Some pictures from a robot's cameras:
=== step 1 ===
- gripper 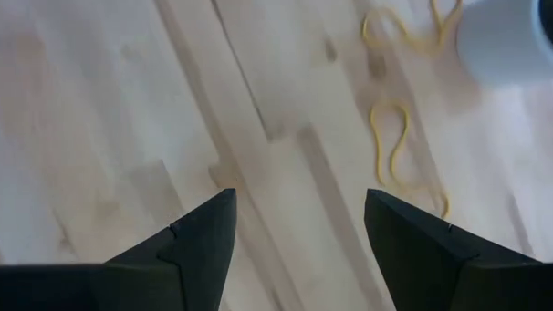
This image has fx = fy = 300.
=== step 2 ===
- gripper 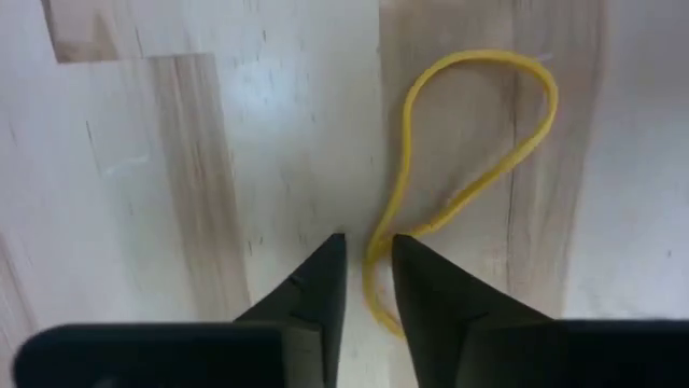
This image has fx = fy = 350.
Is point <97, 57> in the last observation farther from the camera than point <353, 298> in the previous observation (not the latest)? No.
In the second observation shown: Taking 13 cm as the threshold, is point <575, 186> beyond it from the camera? No.
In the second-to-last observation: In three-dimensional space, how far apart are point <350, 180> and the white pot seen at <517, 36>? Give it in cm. 17.5 cm.
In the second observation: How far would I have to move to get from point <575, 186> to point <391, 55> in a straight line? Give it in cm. 5.8 cm.
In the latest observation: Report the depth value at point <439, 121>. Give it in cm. 8.4 cm.
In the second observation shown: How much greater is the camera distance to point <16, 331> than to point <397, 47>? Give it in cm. 2.3 cm.
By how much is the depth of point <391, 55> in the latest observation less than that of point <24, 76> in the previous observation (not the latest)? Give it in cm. 14.3 cm.
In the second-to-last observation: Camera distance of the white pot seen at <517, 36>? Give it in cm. 23.2 cm.
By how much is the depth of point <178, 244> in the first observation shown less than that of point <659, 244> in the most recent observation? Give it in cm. 2.9 cm.
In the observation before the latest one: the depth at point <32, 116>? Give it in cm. 22.4 cm.
